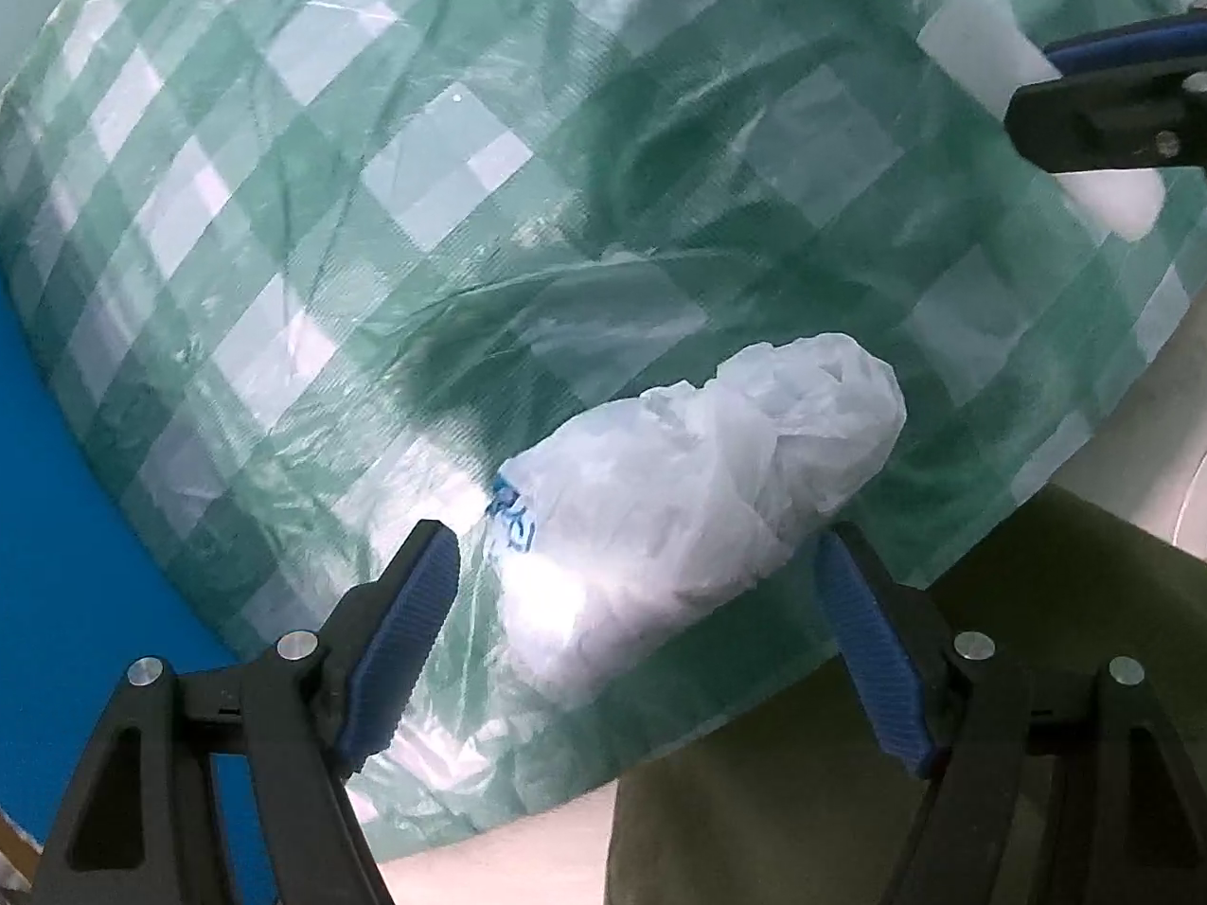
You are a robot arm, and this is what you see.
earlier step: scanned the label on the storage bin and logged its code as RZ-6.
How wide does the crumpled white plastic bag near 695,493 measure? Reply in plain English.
49 millimetres or so.
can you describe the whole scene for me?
a white, crumpled plastic bundle with a bit of blue print sits on a shiny green and white checked cover. two black gripper fingers with blue pads reach in from the bottom, and part of another black and blue gripper-like piece shows at the top right. there's a bright blue area on the left and something dark olive at the lower right.
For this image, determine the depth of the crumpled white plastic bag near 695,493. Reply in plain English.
108 millimetres or so.
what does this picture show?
a crumpled white plastic bundle lies on a green and white checked covering, with the gripper's two blue-padded fingers on either side of it.
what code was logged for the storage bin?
RZ-6
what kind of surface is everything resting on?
a green and white checked plastic-looking cover
